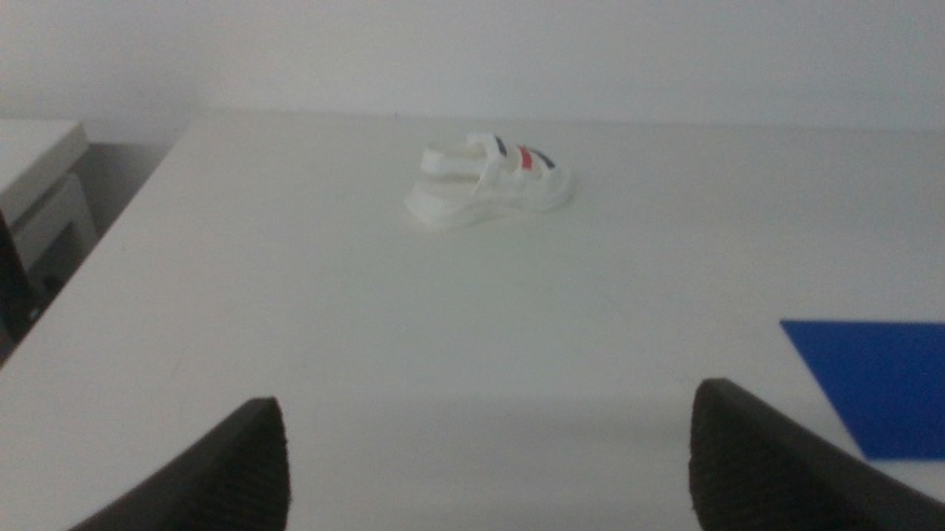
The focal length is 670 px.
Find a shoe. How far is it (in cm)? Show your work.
Location: (490, 183)
Endpoints: (412, 190), (556, 163)
Size in the image = √((556 - 412)² + (190 - 163)²) = 147 px
True size ≈ 10.5 cm
Depth = focal length · true size / size in the image = 670 · 10.5 / 147 = 47.9 cm
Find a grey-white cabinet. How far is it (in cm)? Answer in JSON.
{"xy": [37, 199], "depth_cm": 53.6}
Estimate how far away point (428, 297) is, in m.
0.381
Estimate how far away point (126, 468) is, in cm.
27.6
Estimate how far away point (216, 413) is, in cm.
30.3
